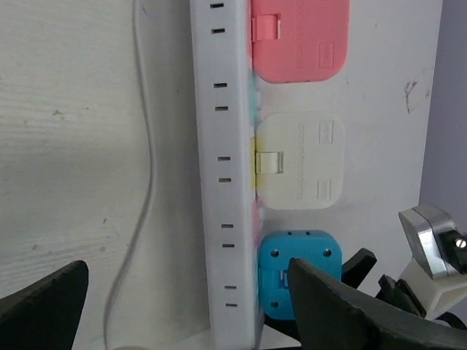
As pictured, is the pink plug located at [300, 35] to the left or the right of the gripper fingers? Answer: right
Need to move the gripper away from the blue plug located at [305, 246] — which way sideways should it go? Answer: left
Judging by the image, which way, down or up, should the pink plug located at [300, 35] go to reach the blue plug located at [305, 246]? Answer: down
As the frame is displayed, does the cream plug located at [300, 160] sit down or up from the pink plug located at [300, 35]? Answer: down
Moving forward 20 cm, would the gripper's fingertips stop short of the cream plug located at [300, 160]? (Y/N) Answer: N.
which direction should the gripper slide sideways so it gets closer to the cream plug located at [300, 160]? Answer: right
